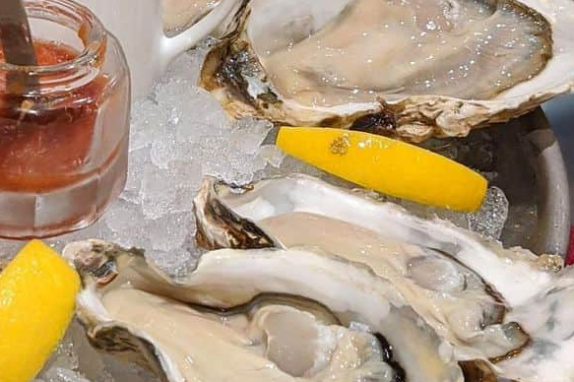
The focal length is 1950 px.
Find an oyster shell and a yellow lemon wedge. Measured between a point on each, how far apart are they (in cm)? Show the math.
Oyster shell: at (286, 363), depth ≈ 54.8 cm
Yellow lemon wedge: at (387, 166), depth ≈ 59.8 cm
Gap in the image plane ≈ 6.6 cm
Depth gap = 59.8 - 54.8 = 5.0 cm
Total distance = √(gap in the image plane² + depth gap²) = √(6.6² + 5.0²) = 8.3 cm
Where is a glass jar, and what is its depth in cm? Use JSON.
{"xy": [22, 120], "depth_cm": 57.9}
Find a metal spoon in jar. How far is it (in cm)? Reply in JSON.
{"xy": [6, 4], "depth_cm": 56.8}
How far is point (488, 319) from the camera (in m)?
0.56
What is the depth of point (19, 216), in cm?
58.2
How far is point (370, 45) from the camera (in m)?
0.66
